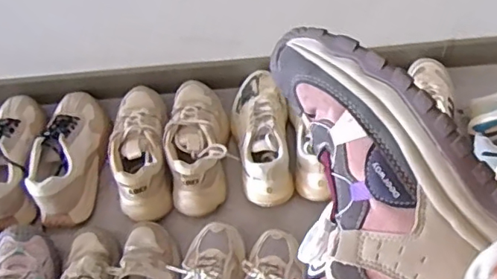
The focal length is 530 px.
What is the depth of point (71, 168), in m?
0.875
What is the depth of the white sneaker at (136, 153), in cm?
91.5
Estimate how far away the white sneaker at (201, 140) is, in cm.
91.9
